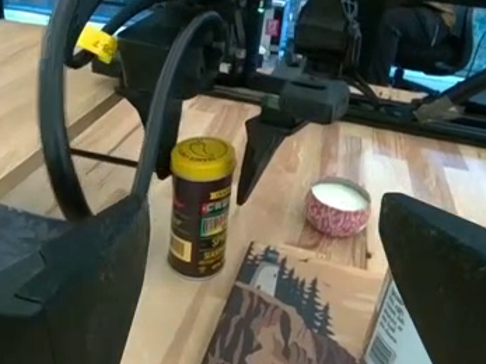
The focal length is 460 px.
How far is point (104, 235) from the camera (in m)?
0.080
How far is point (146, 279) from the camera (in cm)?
36.3
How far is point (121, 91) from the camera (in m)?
0.332
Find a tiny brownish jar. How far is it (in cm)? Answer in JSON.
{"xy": [203, 158], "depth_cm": 32.7}
